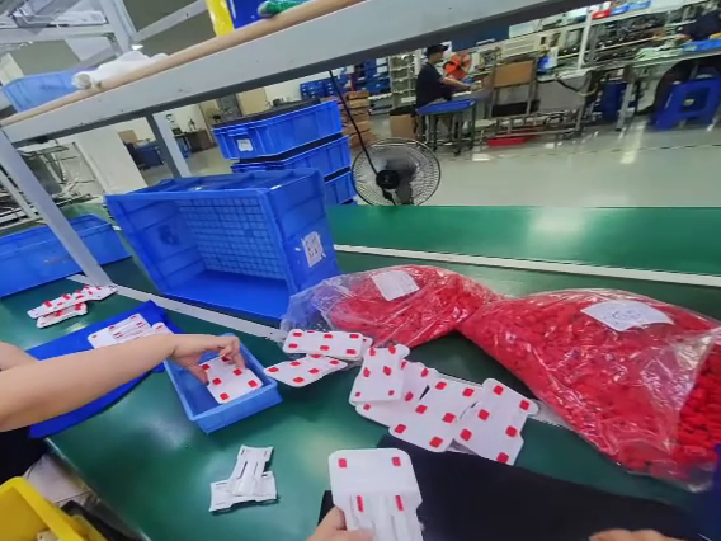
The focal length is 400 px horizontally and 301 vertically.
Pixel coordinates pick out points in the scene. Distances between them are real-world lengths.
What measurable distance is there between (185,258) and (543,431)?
2.920 feet

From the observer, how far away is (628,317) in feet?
1.788

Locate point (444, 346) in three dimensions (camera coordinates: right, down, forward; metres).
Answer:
(0.137, 0.173, 0.705)

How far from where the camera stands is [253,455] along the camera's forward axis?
45.9cm

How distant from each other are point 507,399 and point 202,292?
76.0 cm

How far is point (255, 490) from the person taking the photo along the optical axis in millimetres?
418

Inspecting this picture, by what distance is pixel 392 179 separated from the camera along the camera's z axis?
157.9cm

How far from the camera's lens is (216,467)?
464 millimetres

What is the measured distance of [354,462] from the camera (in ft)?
1.118

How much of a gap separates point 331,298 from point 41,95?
0.754 metres

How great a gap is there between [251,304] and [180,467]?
1.686 ft

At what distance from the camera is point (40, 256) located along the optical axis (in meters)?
1.074

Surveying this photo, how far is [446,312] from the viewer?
2.270 ft

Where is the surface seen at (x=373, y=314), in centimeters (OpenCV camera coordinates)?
(2.0, 10.0, 69.0)

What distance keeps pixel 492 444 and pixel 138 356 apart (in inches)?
17.93

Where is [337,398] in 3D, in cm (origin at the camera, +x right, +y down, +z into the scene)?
(-3.3, 24.6, 56.1)

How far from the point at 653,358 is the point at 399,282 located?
1.138ft

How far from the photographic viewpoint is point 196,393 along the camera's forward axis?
1.860ft
